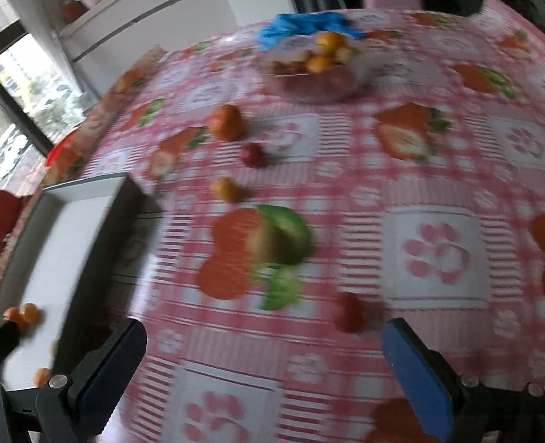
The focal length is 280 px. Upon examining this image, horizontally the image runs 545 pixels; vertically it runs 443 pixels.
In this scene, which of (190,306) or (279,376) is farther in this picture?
(190,306)

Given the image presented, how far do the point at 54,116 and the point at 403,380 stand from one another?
7.904 feet

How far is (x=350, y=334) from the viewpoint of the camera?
0.15 meters

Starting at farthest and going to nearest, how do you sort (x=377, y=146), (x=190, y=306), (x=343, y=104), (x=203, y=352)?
(x=343, y=104), (x=377, y=146), (x=190, y=306), (x=203, y=352)

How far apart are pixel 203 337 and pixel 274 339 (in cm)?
5.1

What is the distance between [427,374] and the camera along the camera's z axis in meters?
0.07

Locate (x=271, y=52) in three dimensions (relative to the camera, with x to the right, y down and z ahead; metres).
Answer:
(0.001, -0.208, 0.298)

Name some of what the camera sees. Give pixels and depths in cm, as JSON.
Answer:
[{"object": "tan fruit", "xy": [265, 239], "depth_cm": 17.9}, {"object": "orange", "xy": [228, 122], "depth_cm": 26.5}, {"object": "yellow fruit", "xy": [226, 189], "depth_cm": 22.7}, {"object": "small red fruit", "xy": [349, 310], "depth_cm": 14.3}]

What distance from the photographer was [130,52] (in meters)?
1.30

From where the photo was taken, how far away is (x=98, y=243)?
218mm

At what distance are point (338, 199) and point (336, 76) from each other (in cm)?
13.9

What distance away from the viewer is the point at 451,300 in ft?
0.46

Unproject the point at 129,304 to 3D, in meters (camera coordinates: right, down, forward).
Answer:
(-0.122, 0.069, 0.208)

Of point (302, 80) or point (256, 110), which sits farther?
point (256, 110)

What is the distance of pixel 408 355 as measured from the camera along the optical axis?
8.3 cm

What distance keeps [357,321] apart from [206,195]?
0.563ft

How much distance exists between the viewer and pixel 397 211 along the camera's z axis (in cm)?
18.7

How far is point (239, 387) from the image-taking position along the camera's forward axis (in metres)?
0.15
